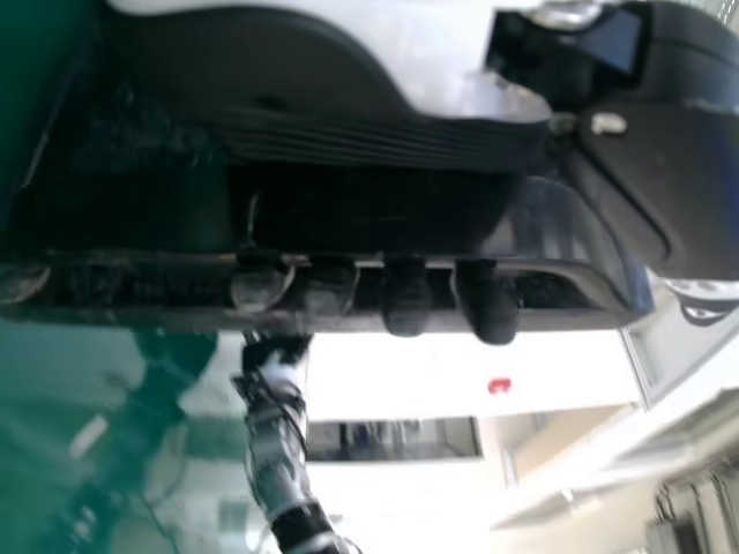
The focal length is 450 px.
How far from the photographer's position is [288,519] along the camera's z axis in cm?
35.0

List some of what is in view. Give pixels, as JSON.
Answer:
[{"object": "handle", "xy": [370, 313]}]

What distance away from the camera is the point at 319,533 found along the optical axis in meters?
0.343

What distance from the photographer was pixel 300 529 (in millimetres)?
343

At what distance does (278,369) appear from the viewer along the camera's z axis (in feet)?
1.617

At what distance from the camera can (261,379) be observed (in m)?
0.470

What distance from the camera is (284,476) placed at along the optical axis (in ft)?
1.260
